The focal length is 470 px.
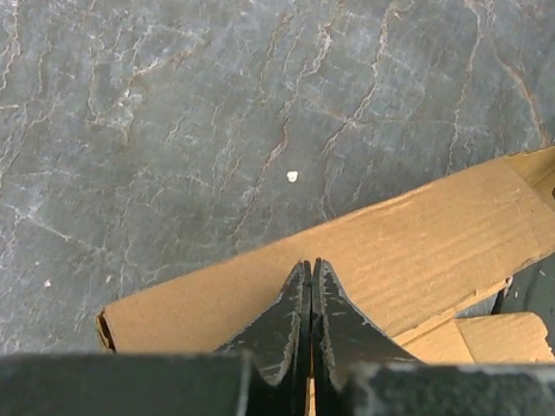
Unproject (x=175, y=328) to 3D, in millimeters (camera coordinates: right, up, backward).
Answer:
(-31, -37, -146)

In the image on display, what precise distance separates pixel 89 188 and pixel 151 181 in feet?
0.099

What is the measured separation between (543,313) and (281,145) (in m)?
0.200

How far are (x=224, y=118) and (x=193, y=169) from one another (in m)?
0.037

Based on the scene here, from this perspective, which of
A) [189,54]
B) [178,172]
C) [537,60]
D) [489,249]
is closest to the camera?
[489,249]

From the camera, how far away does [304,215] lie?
269mm

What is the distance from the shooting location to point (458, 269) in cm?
16.6

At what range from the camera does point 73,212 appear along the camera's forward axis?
0.238 meters

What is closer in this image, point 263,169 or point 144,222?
point 144,222

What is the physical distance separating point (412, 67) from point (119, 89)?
0.635 feet

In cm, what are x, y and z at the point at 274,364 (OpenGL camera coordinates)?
(0.0, -2.4, -7.3)

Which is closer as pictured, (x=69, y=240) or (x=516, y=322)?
(x=69, y=240)

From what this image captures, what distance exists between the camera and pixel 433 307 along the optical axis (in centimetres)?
15.7

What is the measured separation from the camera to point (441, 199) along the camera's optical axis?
0.610 feet

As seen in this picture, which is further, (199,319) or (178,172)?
(178,172)

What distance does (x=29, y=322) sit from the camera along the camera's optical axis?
0.219 metres

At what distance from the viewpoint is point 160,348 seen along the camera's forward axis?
14.3cm

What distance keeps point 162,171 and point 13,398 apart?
22.9cm

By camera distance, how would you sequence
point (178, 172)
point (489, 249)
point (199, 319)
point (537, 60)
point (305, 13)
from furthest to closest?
point (537, 60) → point (305, 13) → point (178, 172) → point (489, 249) → point (199, 319)

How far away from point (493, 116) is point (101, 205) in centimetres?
26.9

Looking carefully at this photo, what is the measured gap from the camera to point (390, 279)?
16.1 cm

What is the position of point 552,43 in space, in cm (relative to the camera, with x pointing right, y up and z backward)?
(23.0, 13.8, -37.4)

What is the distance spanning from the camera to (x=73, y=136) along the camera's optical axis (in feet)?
0.820
